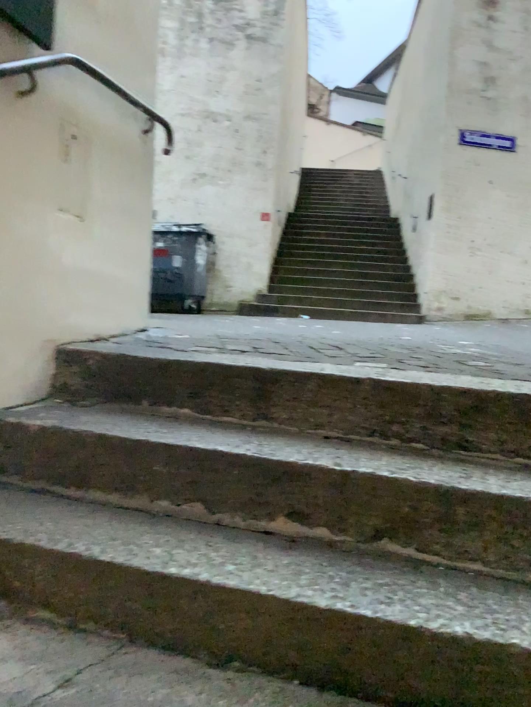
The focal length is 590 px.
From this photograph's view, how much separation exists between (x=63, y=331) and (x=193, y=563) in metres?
1.08

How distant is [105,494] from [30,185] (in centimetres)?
94

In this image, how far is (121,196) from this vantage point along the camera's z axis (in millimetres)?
2359

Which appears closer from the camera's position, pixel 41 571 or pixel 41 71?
pixel 41 571

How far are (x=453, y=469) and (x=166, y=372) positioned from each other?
82 cm

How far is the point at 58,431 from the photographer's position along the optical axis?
4.83 ft

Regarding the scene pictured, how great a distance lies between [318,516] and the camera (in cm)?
130

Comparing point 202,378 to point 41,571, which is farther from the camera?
point 202,378

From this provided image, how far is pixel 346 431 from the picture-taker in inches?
61.2

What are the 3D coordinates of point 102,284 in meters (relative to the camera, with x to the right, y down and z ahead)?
(-0.61, -0.23, 2.21)

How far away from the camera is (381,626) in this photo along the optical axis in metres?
1.01

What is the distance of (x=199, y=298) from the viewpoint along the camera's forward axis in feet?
9.06

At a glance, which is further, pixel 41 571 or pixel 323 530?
pixel 323 530

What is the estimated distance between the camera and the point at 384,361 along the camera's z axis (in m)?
1.86

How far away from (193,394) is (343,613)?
809 mm

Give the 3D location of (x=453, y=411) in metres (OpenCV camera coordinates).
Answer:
(0.48, 0.17, 1.48)

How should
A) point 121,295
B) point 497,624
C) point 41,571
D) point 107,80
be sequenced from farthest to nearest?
point 121,295 > point 107,80 > point 41,571 > point 497,624

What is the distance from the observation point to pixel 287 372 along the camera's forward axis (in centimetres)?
161

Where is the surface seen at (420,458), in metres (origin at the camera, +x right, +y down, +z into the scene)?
(0.37, 0.27, 1.39)

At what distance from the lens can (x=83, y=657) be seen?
1.06 meters

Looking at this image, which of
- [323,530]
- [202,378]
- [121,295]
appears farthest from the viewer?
[121,295]

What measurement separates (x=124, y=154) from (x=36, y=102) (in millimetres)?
628

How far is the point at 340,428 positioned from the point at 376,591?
527 mm
